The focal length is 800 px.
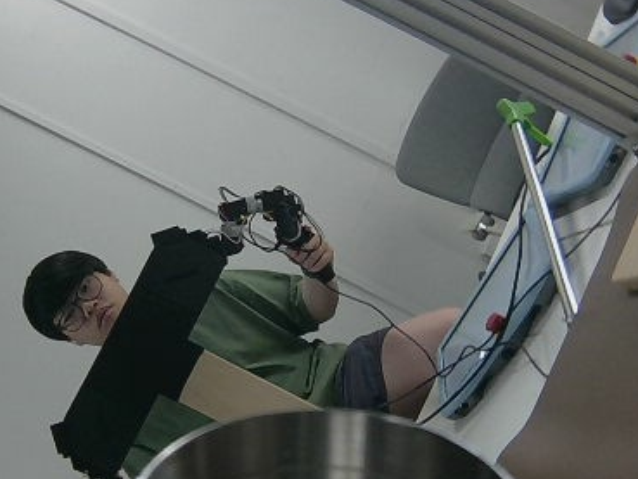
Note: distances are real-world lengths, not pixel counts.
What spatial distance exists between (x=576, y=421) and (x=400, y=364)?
0.918 metres

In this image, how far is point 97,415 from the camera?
1.253 meters

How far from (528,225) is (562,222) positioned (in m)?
0.052

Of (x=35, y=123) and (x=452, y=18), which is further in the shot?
(x=35, y=123)

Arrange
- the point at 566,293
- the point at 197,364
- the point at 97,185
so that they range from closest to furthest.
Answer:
the point at 566,293, the point at 197,364, the point at 97,185

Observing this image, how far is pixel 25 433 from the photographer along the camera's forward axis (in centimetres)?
239.6

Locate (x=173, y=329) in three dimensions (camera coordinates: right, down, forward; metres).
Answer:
(-0.236, 0.146, 1.288)

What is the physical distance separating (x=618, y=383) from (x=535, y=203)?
597 millimetres

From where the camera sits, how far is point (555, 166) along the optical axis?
1289mm

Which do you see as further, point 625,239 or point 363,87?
point 363,87

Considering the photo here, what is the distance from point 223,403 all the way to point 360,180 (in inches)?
61.08

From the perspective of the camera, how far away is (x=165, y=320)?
128.7 centimetres

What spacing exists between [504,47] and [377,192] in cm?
197.4

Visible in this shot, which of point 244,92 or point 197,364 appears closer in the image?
point 197,364

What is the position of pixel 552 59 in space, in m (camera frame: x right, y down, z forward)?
(0.212, -0.163, 0.771)

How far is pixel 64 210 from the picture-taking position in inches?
100.84

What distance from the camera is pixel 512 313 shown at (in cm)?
113.3

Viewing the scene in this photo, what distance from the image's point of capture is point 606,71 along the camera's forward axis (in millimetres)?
777

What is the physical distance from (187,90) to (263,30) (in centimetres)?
33.9

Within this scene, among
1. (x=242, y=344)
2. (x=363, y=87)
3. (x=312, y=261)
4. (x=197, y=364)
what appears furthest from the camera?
(x=363, y=87)

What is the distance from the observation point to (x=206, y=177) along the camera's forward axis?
104.68 inches

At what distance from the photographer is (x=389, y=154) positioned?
2.770m

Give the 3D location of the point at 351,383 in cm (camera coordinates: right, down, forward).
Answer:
(6.7, 29.3, 163.8)
